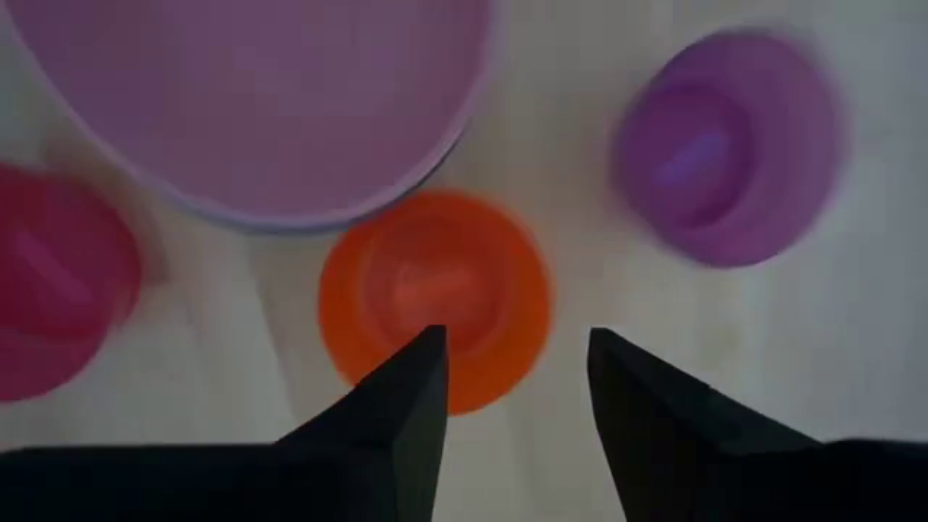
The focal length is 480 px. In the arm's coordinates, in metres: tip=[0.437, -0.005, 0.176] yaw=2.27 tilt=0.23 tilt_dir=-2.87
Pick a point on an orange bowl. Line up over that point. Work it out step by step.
Orange bowl: at (437, 296)
Where the gripper would land: (455, 252)
Gap right in the picture ≈ -0.010 m
Gap up in the picture ≈ -0.026 m
Picture right, in the arm's axes = (cos(yaw), sin(yaw)) = (cos(2.27), sin(2.27)) = (-0.644, 0.765)
Picture up, in the arm's axes = (-sin(yaw), cos(yaw)) = (-0.765, -0.644)
Move = gap right × picture right + gap up × picture up = -0.010 × (-0.644, 0.765) + (-0.026) × (-0.765, -0.644) = (0.026, 0.009) m
New position = tip + move = (0.437, -0.005) + (0.026, 0.009) = (0.463, 0.004) m
Distance to move = √(0.026² + 0.009²) = 0.028 m
Lined up to begin with (within 0.02 m)? 0.028 ≥ 0.02, so no
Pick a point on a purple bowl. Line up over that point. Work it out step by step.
Purple bowl: at (725, 145)
Where the gripper would land: (455, 252)
Gap right in the picture ≈ 0.160 m
Gap up in the picture ≈ 0.063 m
Picture right, in the arm's axes = (cos(yaw), sin(yaw)) = (cos(2.27), sin(2.27)) = (-0.644, 0.765)
Picture up, in the arm's axes = (-sin(yaw), cos(yaw)) = (-0.765, -0.644)
Move = gap right × picture right + gap up × picture up = 0.160 × (-0.644, 0.765) + 0.063 × (-0.765, -0.644) = (-0.151, 0.082) m
New position = tip + move = (0.437, -0.005) + (-0.151, 0.082) = (0.286, 0.077) m
Distance to move = √((-0.151)² + 0.082²) = 0.172 m
Lined up to begin with (within 0.02 m)? 0.172 ≥ 0.02, so no
